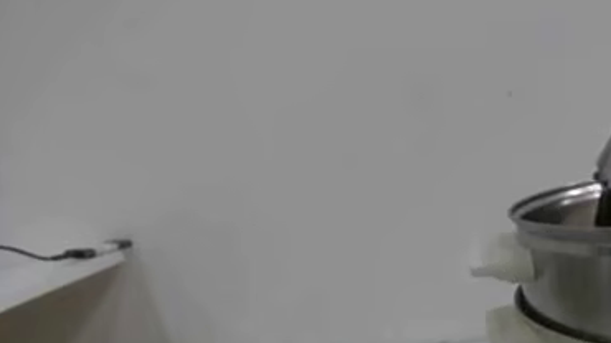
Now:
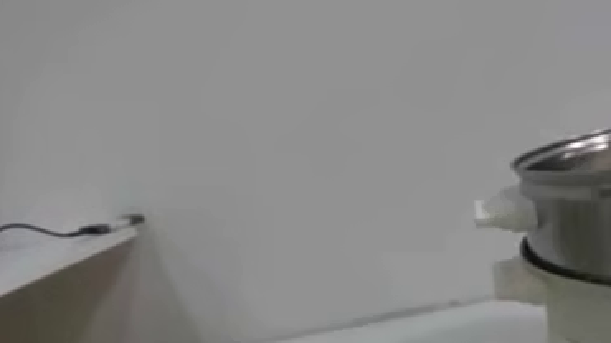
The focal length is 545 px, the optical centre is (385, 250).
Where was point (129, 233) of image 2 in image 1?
[116, 258]
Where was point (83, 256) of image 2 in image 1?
[66, 280]
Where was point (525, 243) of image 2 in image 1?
[520, 293]
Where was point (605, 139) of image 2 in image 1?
[603, 187]
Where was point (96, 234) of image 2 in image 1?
[81, 259]
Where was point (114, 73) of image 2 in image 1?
[110, 97]
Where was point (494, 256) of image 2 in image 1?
[487, 303]
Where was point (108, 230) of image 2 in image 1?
[94, 254]
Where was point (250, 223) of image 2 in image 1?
[240, 253]
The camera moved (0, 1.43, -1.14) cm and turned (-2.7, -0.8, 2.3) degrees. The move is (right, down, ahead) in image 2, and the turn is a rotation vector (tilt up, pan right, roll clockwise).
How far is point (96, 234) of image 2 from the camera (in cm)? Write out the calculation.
Match in image 1: (81, 259)
Lens distortion: small
Corrected for the turn = (81, 259) rotated by (2.7, 0.8, -2.3) degrees = (91, 245)
Disparity in y = 245 - 234 = 11 px
Pixels from centre = 245 - 250 = -5 px
Depth = (focal length * move down - pixels from centre * move ahead) / disparity = (545 * 1.43 - (-5) * (-1.14)) / 11 = (779.35 - 5.7) / 11 = 773.65 / 11 = 70.3 cm
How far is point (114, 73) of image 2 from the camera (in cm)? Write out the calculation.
Match in image 1: (110, 97)
Lens distortion: small
Corrected for the turn = (110, 97) rotated by (2.7, 0.8, -2.3) degrees = (109, 81)
Disparity in y = 81 - 73 = 8 px, too small to triangulate
Depth ≈ 72.2 cm
